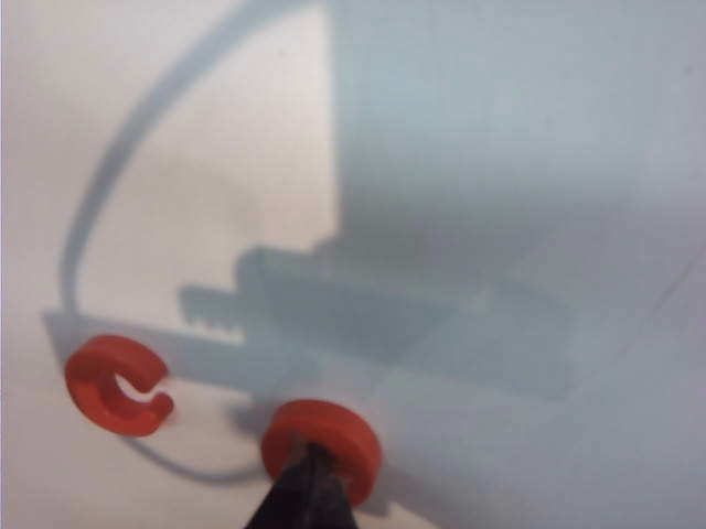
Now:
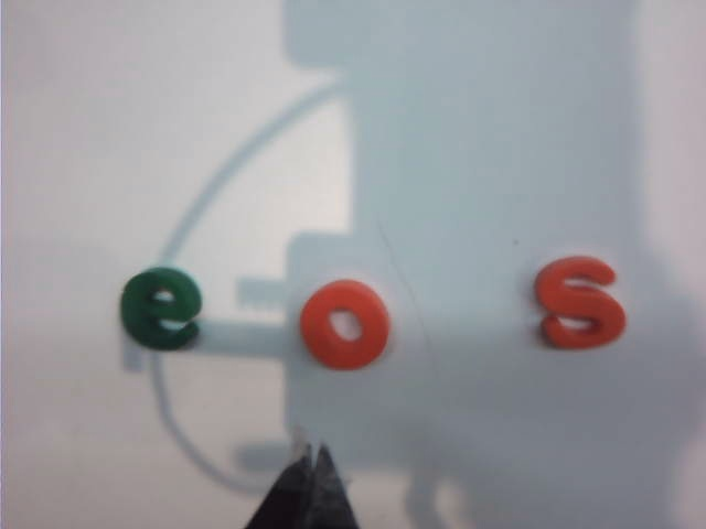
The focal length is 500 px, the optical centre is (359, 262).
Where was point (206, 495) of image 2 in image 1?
out of view
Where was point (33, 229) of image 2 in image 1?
out of view
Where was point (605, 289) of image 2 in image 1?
out of view
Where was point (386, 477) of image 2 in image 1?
out of view
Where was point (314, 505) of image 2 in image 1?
on the gripper
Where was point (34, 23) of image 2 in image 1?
out of view
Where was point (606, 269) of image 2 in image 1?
out of view
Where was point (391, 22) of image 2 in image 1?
out of view
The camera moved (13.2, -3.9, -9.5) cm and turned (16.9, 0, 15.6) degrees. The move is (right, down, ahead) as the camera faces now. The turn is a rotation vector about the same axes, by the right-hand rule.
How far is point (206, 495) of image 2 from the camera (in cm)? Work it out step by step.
Match in image 1: out of view, so can't triangulate
Depth ≈ 16.1 cm
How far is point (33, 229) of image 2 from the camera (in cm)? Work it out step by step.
Match in image 1: out of view, so can't triangulate
Depth ≈ 14.9 cm
